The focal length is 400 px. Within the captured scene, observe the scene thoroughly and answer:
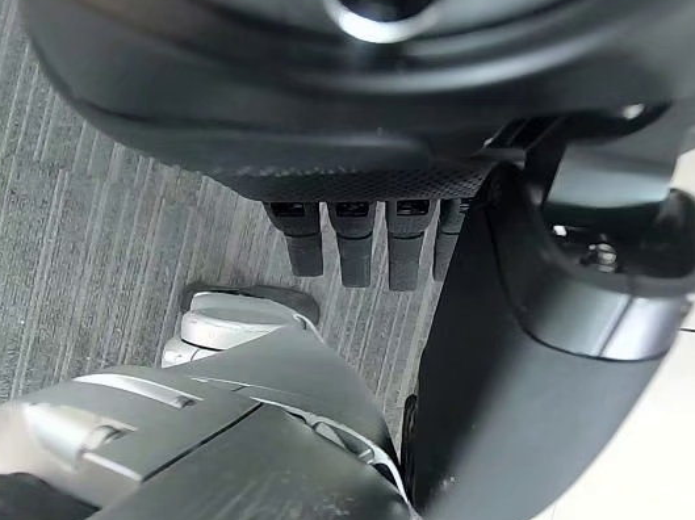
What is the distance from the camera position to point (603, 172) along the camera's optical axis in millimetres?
54

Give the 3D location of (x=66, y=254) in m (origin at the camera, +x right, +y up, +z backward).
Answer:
(-0.335, 0.006, -0.512)

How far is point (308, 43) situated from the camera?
1.89 inches

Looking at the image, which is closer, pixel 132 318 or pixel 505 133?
pixel 505 133

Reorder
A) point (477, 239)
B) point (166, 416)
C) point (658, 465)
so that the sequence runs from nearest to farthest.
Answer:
1. point (477, 239)
2. point (166, 416)
3. point (658, 465)

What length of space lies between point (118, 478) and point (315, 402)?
51 millimetres

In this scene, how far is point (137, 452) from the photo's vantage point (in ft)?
0.248

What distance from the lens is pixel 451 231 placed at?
0.467 ft

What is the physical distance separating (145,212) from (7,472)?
49.9 centimetres

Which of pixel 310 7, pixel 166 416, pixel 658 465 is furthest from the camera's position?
pixel 658 465

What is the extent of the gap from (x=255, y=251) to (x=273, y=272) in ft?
0.122

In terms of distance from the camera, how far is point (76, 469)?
73 mm

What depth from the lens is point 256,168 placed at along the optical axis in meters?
0.071

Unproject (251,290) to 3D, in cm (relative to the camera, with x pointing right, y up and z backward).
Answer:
(-12.9, -4.2, -55.2)

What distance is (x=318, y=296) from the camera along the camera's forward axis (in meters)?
0.558

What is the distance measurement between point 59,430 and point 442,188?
0.303ft

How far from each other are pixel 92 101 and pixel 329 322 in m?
0.516

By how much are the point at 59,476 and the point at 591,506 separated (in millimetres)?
650

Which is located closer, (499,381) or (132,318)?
(499,381)

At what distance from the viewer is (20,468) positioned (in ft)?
0.250

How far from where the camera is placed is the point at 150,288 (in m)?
0.530

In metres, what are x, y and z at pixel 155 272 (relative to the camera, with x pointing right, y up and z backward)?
(-0.242, -0.017, -0.532)

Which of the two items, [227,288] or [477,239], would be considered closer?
[477,239]
